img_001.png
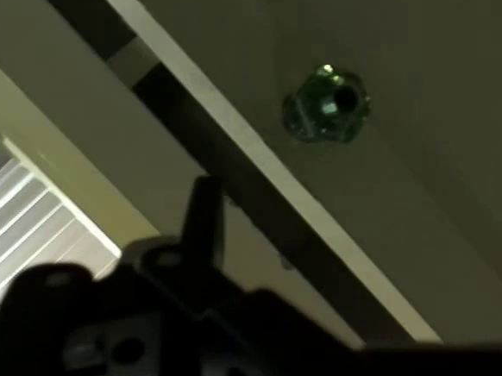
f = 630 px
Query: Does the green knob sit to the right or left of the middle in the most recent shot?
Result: Right
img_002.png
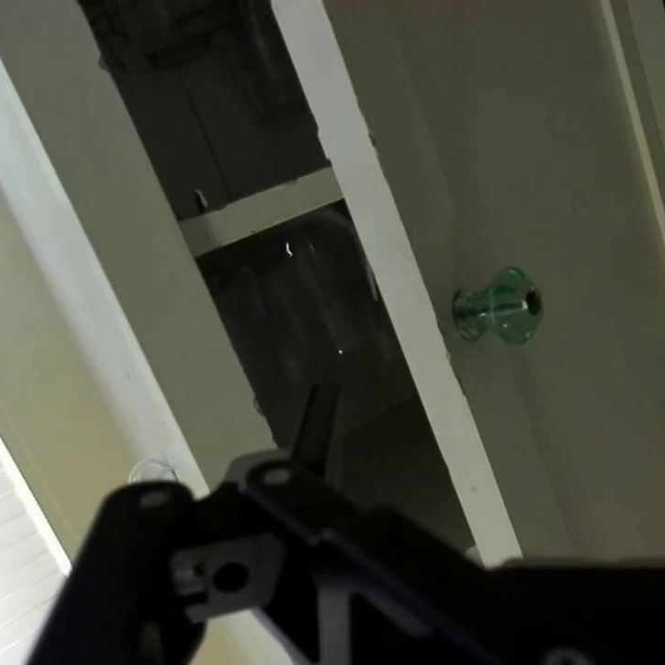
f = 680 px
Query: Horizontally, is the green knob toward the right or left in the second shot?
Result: Right
